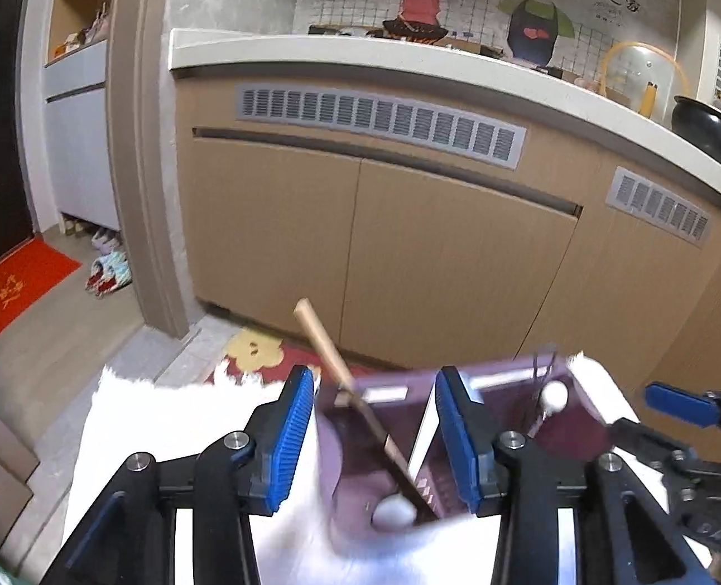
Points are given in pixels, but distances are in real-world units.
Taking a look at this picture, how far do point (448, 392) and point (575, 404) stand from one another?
17.4cm

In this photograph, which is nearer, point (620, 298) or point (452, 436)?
point (452, 436)

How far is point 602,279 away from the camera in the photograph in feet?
1.960

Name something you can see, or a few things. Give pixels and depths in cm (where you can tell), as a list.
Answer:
- purple utensil holder (505, 386): 21.1 cm
- white-knobbed utensil (553, 397): 21.3 cm
- wooden chopstick (332, 352): 17.5 cm
- black pot (709, 129)
- pale countertop (377, 57): 49.6 cm

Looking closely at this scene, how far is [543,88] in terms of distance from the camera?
0.437 meters

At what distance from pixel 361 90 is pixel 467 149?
225mm

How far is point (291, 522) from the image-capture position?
0.209 metres

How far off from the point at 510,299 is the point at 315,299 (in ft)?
1.557

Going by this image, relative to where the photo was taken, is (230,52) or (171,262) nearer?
(230,52)

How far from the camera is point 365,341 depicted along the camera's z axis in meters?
0.901

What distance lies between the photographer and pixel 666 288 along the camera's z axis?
1.787 feet

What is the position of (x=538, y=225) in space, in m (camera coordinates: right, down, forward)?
(0.343, -0.129, 0.592)

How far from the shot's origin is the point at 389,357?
906 millimetres

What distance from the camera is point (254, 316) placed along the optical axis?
99.2 cm

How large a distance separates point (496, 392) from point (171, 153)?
2.928ft

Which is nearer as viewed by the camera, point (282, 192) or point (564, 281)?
point (564, 281)

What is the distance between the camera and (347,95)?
22.59 inches

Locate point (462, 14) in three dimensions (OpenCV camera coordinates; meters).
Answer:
(0.323, -0.907, 0.813)
